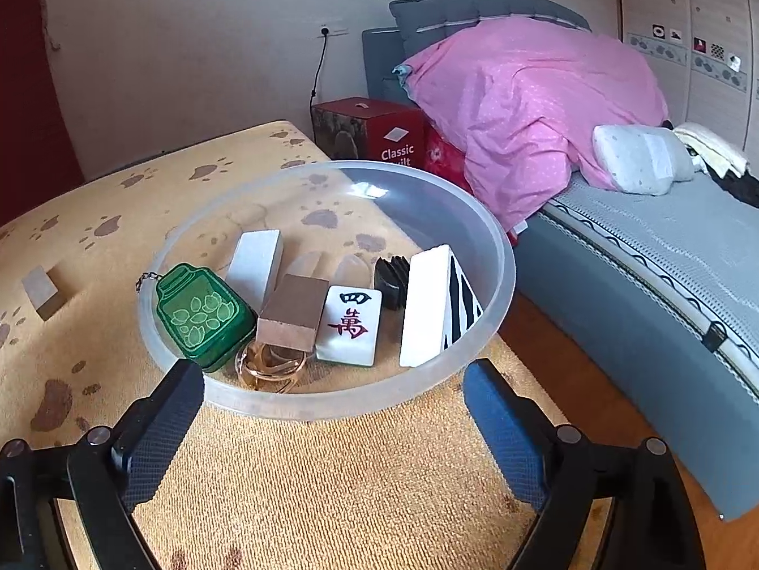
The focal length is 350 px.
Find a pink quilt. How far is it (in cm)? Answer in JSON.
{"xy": [517, 91], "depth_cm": 88.1}
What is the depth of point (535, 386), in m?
0.15
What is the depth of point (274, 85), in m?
1.55
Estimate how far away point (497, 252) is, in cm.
18.4
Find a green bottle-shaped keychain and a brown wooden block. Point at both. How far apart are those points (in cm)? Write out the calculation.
Green bottle-shaped keychain: at (209, 321), depth ≈ 16.7 cm
Brown wooden block: at (291, 316), depth ≈ 16.1 cm
Gap in the image plane ≈ 4.3 cm
Depth gap = 16.7 - 16.1 = 0.6 cm
Total distance = sqrt(gap in the image plane^2 + depth gap^2) = sqrt(4.3^2 + 0.6^2) = 4.3 cm
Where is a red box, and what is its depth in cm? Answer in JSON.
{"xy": [350, 127], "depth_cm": 135.0}
